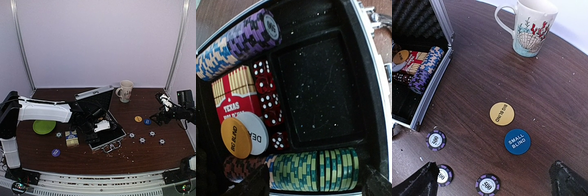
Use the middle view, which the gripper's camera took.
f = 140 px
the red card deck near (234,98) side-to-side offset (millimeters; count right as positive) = -86
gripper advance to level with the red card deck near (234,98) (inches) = 2
